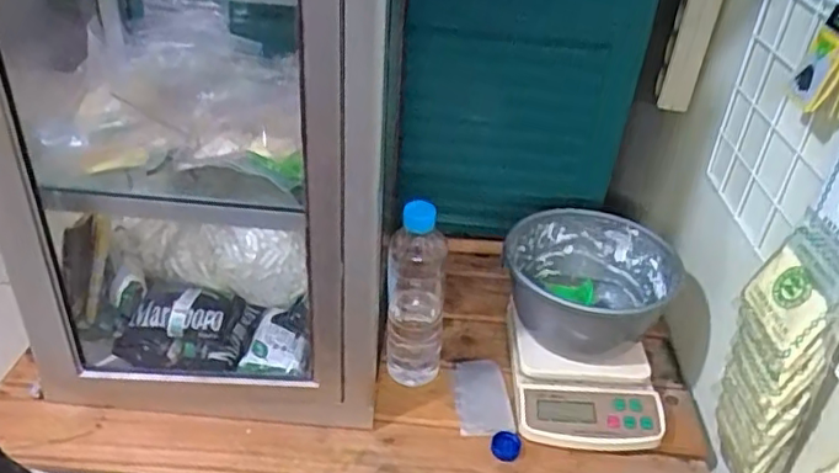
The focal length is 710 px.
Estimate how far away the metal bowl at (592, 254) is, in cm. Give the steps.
Opposite edges: (503, 264), (683, 264)
Actual size ≈ 21.1 cm
Size in the image = 683 - 503 = 180 px
Depth = focal length · actual size / size in the image = 710 · 21.1 / 180 = 83.2 cm
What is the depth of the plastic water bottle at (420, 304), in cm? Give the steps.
Opposite edges: (418, 199), (415, 386)
Actual size ≈ 20.4 cm
Size in the image = √((418 - 415)² + (386 - 199)²) = 187 px
Depth = focal length · actual size / size in the image = 710 · 20.4 / 187 = 77.5 cm
